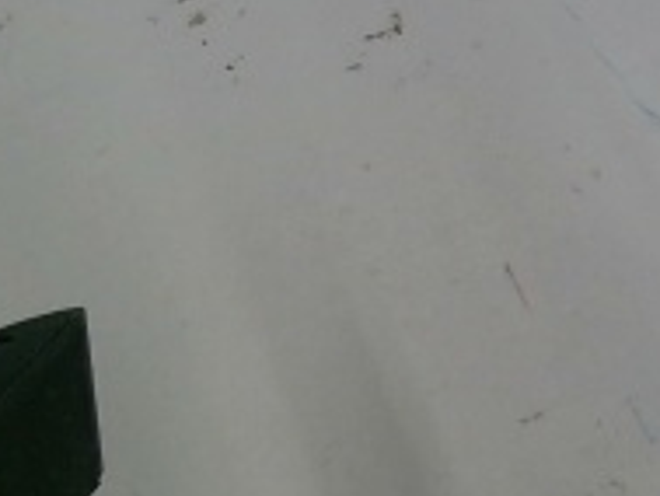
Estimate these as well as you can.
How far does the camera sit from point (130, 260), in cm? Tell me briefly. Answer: Point (130, 260) has a depth from the camera of 23.6 cm.
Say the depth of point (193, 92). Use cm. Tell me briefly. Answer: Along the camera's viewing axis, point (193, 92) is 25.6 cm out.
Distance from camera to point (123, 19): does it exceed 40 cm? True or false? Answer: False
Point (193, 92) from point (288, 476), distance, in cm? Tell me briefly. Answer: In the real scene, point (193, 92) and point (288, 476) are separated by 12.9 cm, point to point.
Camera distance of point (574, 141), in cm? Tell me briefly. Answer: From the viewpoint of this photo, point (574, 141) is 24.2 cm away.
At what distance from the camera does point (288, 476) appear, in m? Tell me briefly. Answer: The camera sees point (288, 476) at a depth of 0.210 m.
